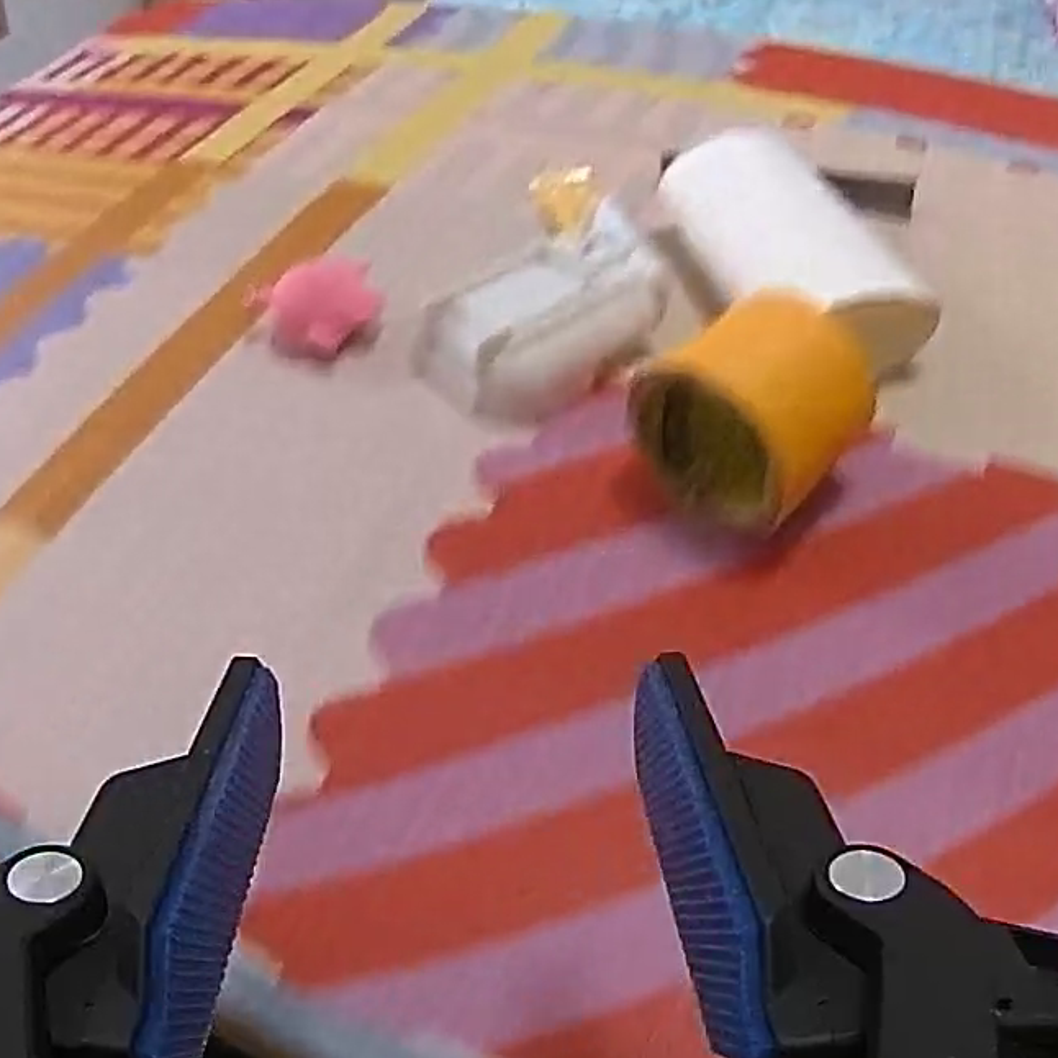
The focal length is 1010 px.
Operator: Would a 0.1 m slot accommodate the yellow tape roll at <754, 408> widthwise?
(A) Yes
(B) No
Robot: (A)
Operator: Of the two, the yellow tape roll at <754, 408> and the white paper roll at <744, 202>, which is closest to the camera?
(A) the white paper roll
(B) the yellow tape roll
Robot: (B)
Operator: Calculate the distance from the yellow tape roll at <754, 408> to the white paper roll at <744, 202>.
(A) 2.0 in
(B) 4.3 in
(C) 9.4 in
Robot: (B)
